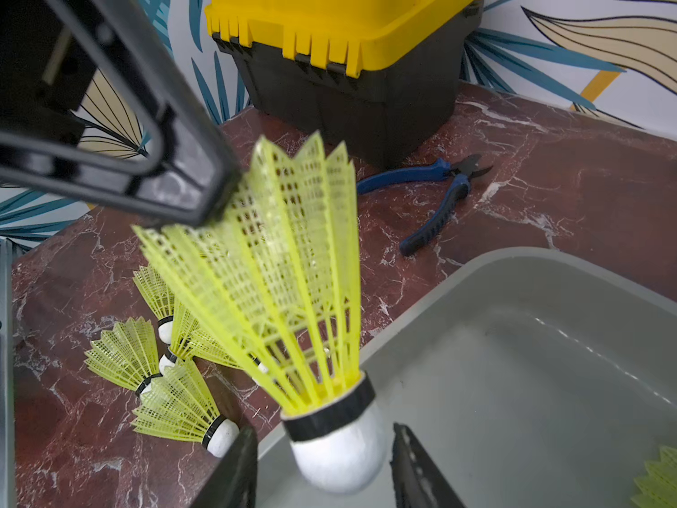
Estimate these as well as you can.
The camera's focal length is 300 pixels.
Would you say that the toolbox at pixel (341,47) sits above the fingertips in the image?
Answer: Yes
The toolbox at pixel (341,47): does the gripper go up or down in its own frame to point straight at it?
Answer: Up
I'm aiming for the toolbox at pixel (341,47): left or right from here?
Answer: Right
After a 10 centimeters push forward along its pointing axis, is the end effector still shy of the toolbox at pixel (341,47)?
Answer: Yes
